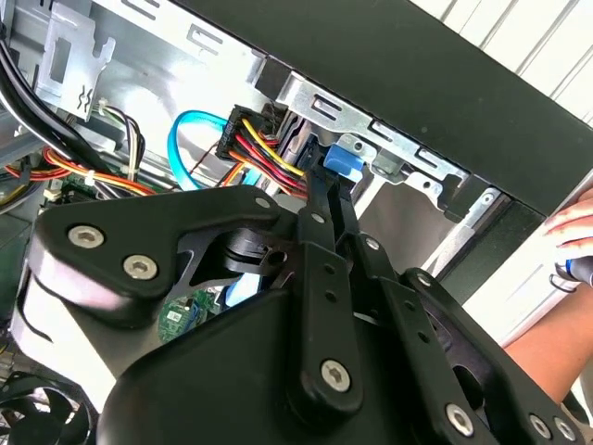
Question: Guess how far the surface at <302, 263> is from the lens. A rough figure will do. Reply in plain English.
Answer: Looking through the camera, the surface at <302, 263> is about 93 mm away.

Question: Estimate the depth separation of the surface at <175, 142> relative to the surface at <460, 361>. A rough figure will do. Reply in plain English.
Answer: The distance from the camera to the surface at <175, 142> exceeds that to the surface at <460, 361> by 63 mm.

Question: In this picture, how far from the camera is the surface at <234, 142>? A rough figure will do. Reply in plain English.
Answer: From where the picture was taken, the surface at <234, 142> is about 163 mm away.

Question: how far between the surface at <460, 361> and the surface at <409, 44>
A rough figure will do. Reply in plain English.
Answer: The estimated distance from the surface at <409, 44> to the surface at <460, 361> is 98 mm.

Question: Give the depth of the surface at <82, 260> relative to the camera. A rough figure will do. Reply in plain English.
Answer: The surface at <82, 260> lies at roughly 66 mm from the camera.

